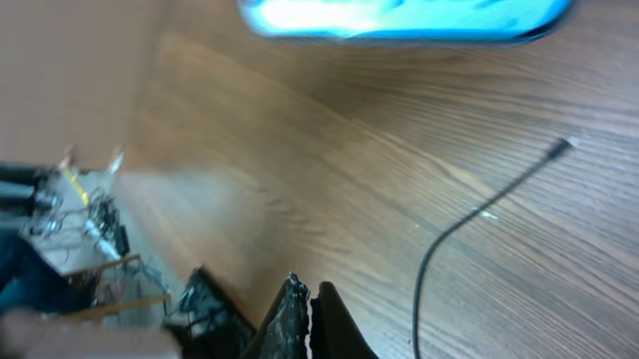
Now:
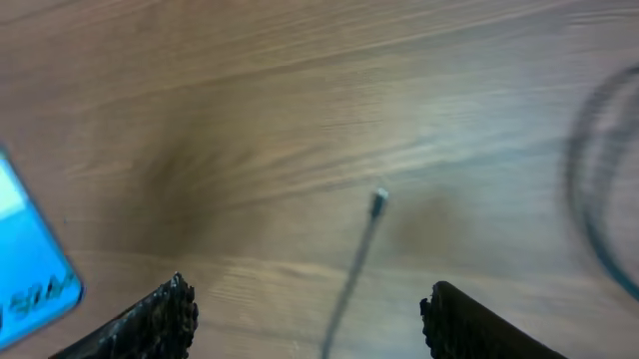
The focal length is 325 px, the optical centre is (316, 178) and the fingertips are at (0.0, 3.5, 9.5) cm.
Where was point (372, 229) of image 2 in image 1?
[541, 168]
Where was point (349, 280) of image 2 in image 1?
[492, 199]
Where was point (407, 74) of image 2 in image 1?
out of view
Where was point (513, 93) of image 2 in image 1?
out of view
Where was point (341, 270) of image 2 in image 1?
[490, 189]
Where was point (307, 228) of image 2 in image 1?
[481, 142]
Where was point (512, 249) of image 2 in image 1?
out of view
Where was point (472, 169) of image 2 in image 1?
out of view
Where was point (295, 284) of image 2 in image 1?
[441, 181]
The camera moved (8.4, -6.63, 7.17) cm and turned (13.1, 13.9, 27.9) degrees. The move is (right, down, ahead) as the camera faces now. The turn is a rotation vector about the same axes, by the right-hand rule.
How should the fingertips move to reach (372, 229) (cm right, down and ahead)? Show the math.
Same point in image 1: (541, 168)
Lens distortion: small
Corrected for the turn = (541, 168) rotated by (-13.1, -13.9, -27.9) degrees = (430, 163)
Parallax in y = 163 − 229 = -66 px
Pixels from centre = 163 − 178 = -15 px
Depth = (focal length × move down − pixels from centre × move ahead) / parallax = (325 × (-6.63) − (-15) × 7.17) / (-66) = (-2154.75 − (-107.55)) / (-66) = -2047.2 / (-66) = 31.0 cm
Right of the camera = (x − centre x) × depth / focal length = (372 − 316) × 31.0 / 325 = 5.3 cm
Down from the camera = (y − centre y) × depth / focal length = (229 − 178) × 31.0 / 325 = 4.9 cm
Offset = (right, down, depth) − fingertips = (5.3, 4.9, 31.0) − (0.0, 3.5, 9.5) = (5.3, 1.4, 21.5) cm
Between the fingers? no
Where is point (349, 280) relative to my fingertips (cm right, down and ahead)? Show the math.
Same point in image 1: (492, 199)
Lens distortion: small
Corrected for the turn = (492, 199) rotated by (-13.1, -13.9, -27.9) degrees = (412, 206)
Parallax in y = 206 − 280 = -74 px
Pixels from centre = 206 − 178 = 28 px
Depth = (focal length × move down − pixels from centre × move ahead) / parallax = (325 × (-6.63) − 28 × 7.17) / (-74) = (-2154.75 − 200.76) / (-74) = -2355.51 / (-74) = 31.8 cm
Right of the camera = (x − centre x) × depth / focal length = (349 − 316) × 31.8 / 325 = 3.2 cm
Down from the camera = (y − centre y) × depth / focal length = (280 − 178) × 31.8 / 325 = 10.0 cm
Offset = (right, down, depth) − fingertips = (3.2, 10.0, 31.8) − (0.0, 3.5, 9.5) = (3.2, 6.5, 22.3) cm
Between the fingers? no
